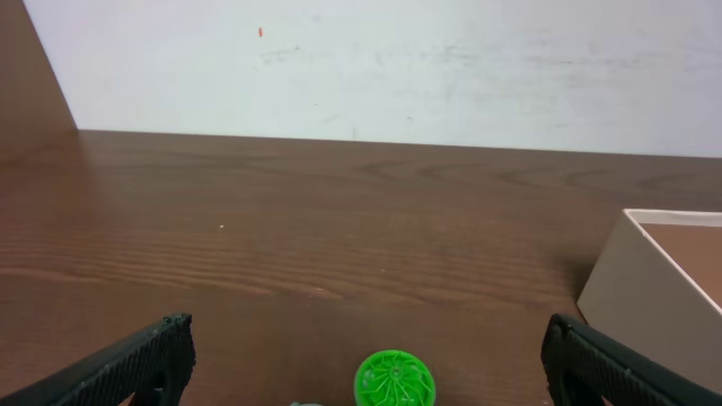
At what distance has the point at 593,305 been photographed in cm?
29.8

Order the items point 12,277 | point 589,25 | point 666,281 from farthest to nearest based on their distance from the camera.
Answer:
point 589,25 > point 12,277 > point 666,281

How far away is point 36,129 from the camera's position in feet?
1.868

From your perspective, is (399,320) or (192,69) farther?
(192,69)

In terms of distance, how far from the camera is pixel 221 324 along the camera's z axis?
29.7 cm

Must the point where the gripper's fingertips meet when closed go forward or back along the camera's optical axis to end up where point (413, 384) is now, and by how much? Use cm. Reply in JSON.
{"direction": "forward", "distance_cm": 13.4}

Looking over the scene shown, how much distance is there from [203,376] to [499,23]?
1.743 feet

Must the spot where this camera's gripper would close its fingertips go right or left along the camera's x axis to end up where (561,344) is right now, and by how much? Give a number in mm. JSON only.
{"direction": "right", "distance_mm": 51}

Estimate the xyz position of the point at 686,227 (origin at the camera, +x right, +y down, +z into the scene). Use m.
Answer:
(0.243, 0.018, 0.273)

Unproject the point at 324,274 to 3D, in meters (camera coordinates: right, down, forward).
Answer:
(-0.037, 0.067, 0.347)

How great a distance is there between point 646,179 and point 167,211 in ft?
2.131

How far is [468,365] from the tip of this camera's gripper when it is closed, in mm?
212

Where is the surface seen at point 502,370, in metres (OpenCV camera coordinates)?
(0.103, 0.123, 0.269)

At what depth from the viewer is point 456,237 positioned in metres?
0.401

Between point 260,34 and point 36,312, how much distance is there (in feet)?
1.383

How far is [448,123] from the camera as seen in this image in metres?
0.580

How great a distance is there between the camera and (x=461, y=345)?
286mm

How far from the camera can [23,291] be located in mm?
321

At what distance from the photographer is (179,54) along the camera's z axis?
551mm

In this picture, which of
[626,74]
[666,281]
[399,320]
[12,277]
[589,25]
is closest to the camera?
[666,281]

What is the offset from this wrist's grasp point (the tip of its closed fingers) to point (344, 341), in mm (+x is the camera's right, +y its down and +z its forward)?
(-14, 74, 191)

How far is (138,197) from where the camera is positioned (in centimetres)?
45.3

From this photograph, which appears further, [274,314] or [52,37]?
[52,37]

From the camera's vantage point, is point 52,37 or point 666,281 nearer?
point 666,281

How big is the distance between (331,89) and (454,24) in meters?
0.198

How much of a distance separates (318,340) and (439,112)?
407 millimetres

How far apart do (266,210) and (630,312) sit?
35.8 centimetres
